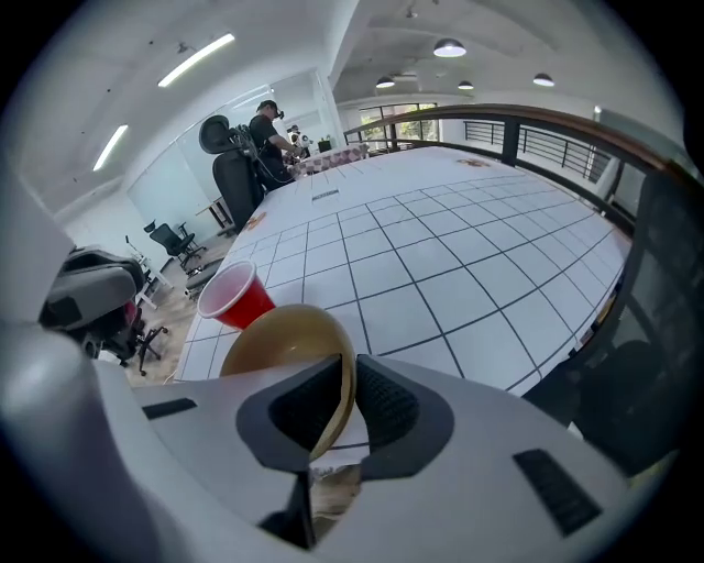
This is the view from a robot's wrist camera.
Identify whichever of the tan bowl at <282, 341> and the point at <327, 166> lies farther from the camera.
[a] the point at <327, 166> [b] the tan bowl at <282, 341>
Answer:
a
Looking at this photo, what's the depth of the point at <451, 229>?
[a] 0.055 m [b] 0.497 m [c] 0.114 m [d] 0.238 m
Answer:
d
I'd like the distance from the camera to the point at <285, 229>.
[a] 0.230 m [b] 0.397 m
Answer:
b
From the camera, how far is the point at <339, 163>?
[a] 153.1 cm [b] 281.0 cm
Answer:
a
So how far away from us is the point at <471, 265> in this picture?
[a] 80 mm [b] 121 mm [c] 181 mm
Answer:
c
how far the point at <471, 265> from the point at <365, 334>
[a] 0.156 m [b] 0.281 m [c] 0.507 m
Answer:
a
